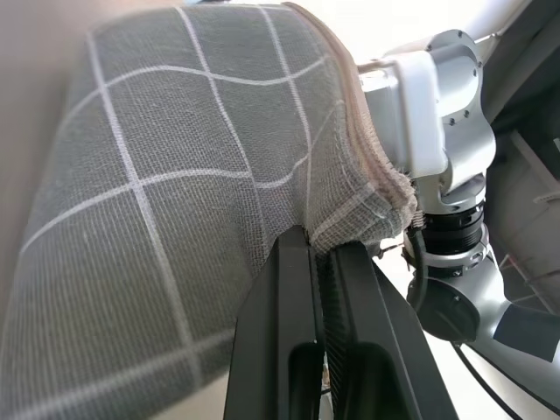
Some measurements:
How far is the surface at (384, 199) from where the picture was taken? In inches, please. 3.0 in, roughly.
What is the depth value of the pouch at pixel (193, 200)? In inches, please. Around 3.6 in.
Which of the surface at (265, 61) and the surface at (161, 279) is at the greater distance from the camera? The surface at (265, 61) sits farther back.
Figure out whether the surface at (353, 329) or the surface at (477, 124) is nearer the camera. The surface at (353, 329) is closer.
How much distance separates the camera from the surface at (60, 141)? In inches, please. Maybe 4.2 in.
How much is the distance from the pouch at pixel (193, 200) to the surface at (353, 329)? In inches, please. Close to 2.1 in.
